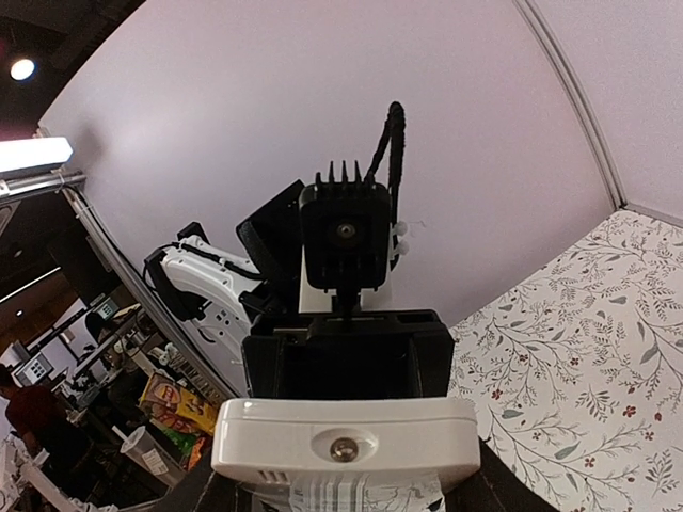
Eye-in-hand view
Question: Find the distance between the surface at column 50, row 79 and the surface at column 165, row 326. Answer in a sentence.
Answer: I'd say 260.3 centimetres.

Question: Depth of the surface at column 330, row 255 from the viewer? Tell me briefly.
Answer: 15.7 centimetres, roughly.

Question: How far away from the viewer does the surface at column 165, row 326 sit? Answer in a sentence.
Answer: The depth is 75.7 centimetres.

Question: In this picture, how far from the camera is the surface at column 528, row 287? Tell me briefly.
Answer: Roughly 64.9 centimetres from the viewpoint.

Question: What depth would a depth sensor at the camera report for the surface at column 608, row 133? Tell me briefly.
Answer: 59.3 centimetres or so.

Question: The surface at column 555, row 121 is how far from the camera? Answer in a sentence.
Answer: It's roughly 63.8 centimetres from the lens.

Question: checking depth order, the surface at column 50, row 79 or the surface at column 263, row 28 nearer the camera? Tell me briefly.
Answer: The surface at column 263, row 28, it seems.

